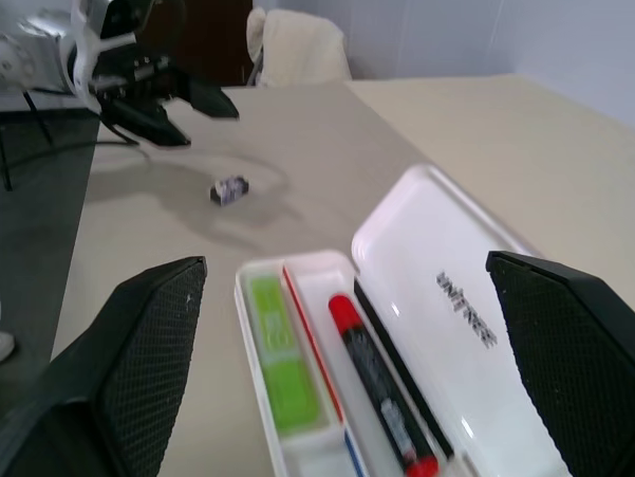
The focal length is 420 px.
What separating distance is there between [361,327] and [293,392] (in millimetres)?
63

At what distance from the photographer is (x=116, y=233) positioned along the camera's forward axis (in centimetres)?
36.3

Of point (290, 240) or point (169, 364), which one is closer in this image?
point (169, 364)

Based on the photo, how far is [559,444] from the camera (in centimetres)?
7.5

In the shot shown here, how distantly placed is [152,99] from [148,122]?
3.1 cm

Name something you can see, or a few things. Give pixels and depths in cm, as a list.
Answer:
- marker [377,395]: 23.9 cm
- white cloth [300,47]: 113.1 cm

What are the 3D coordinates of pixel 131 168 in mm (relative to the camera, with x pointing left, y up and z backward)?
(202, 76, -452)

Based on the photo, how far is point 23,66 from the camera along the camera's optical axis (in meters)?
0.315

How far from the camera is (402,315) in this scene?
0.269 meters

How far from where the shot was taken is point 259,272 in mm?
316

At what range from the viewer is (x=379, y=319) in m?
0.281

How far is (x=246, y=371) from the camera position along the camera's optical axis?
0.849 ft

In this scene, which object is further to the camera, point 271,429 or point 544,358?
point 271,429

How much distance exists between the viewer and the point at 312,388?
244 mm

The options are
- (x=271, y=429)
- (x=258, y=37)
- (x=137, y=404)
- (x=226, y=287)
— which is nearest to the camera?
(x=137, y=404)

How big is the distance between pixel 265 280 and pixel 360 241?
0.250 feet

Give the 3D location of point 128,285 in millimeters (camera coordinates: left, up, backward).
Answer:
(34, -8, -75)

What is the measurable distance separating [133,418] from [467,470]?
20.4 cm
